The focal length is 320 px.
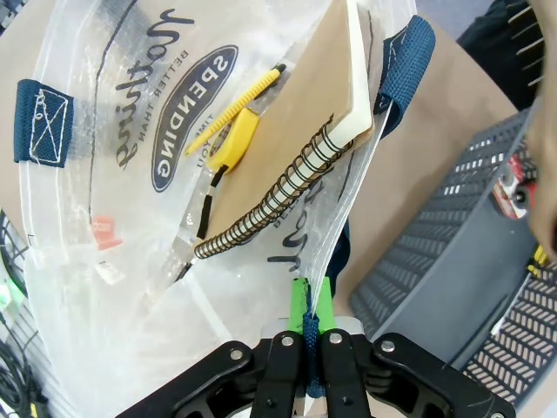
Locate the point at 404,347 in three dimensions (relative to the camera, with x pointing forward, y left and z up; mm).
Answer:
(88, -40, -42)

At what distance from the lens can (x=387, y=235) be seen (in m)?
0.35

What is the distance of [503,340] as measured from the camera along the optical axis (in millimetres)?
357

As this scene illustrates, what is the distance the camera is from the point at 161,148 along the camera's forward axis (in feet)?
1.03

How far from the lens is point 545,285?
33.0cm

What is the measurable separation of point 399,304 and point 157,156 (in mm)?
278

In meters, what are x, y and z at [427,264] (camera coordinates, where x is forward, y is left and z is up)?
(0.248, -0.128, -0.042)

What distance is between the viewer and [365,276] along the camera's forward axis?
35.6cm

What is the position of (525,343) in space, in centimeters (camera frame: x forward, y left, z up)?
(31.5, -34.4, -17.9)

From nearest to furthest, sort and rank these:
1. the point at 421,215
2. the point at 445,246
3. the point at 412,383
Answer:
the point at 412,383, the point at 445,246, the point at 421,215

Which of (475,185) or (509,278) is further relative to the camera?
(509,278)

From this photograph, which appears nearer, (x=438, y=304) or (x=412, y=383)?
(x=412, y=383)

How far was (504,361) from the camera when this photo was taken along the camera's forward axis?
0.34m

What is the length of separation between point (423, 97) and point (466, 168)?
106 mm

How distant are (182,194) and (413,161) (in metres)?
0.27

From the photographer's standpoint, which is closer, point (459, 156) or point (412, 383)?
point (412, 383)

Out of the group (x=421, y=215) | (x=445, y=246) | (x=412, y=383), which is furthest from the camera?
(x=421, y=215)

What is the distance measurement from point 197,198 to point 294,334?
0.24 m

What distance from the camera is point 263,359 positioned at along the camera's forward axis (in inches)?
3.76

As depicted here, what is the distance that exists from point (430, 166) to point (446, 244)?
144 mm

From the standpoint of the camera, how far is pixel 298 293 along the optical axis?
136 mm

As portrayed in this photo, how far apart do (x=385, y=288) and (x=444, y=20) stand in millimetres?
363

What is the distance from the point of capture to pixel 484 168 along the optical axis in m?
0.26
